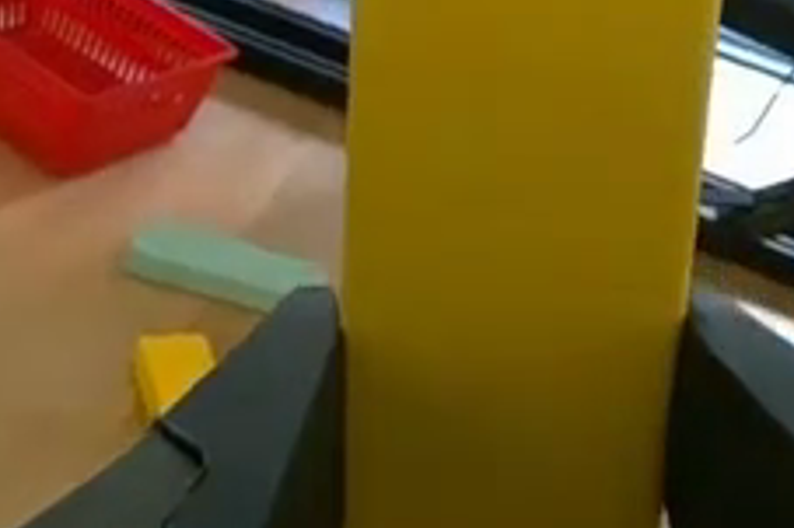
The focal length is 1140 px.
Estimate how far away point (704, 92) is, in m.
0.092
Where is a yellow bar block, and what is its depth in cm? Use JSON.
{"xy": [533, 36], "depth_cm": 9.1}
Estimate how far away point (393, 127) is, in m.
0.094
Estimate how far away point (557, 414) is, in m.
0.098
